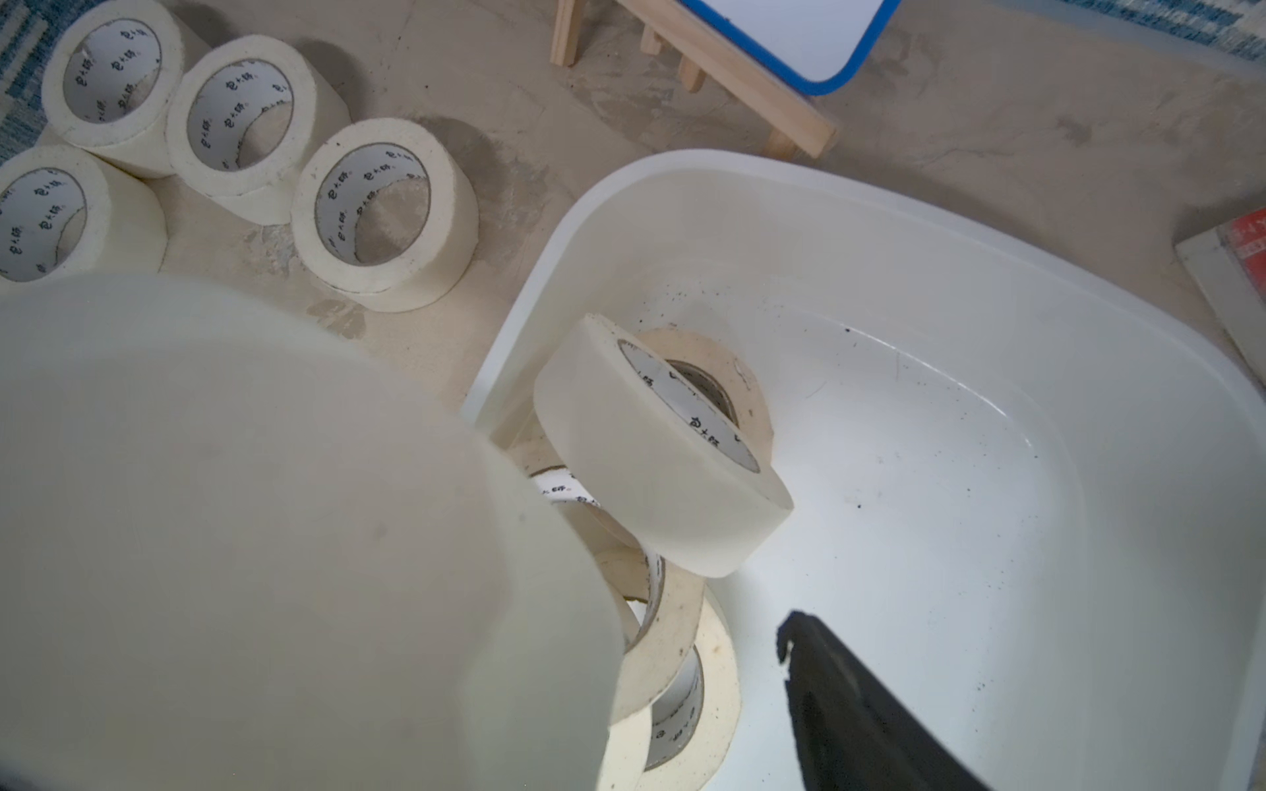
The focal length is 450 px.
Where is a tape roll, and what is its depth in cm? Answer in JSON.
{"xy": [252, 75], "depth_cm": 33.0}
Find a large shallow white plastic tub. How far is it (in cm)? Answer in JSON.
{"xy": [1022, 440], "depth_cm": 26.5}
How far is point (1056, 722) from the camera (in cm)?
23.5
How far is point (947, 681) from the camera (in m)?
0.256
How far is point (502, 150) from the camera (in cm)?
33.5
